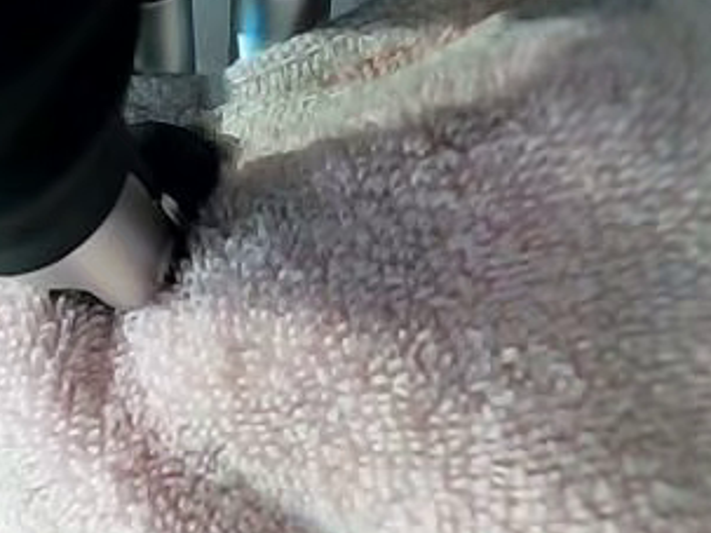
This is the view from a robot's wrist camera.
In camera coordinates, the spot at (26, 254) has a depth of 78 millimeters.
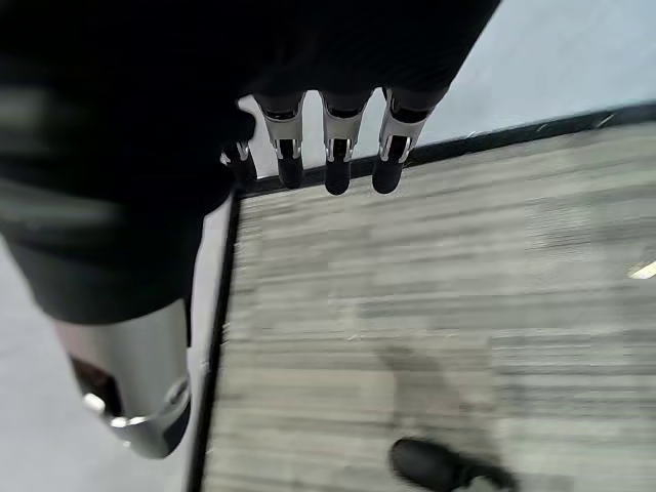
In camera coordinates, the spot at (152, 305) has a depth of 90 millimeters.
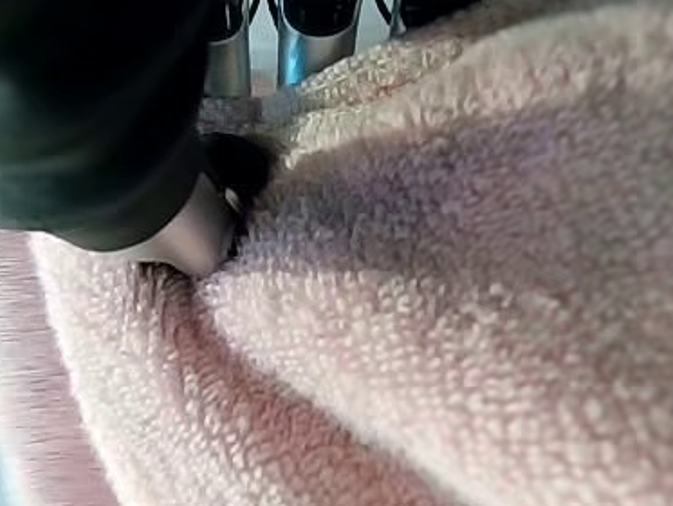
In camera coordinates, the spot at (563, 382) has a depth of 106 millimeters.
